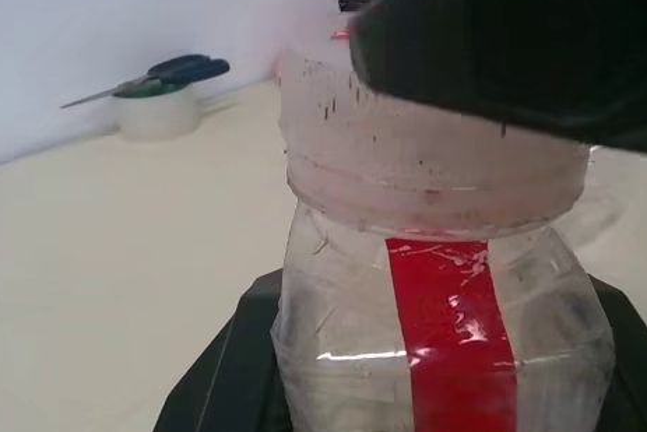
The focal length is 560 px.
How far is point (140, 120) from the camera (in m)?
0.560
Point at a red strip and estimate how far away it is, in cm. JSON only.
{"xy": [460, 354], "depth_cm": 5.7}
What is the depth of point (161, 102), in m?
0.557
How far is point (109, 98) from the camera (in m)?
0.595
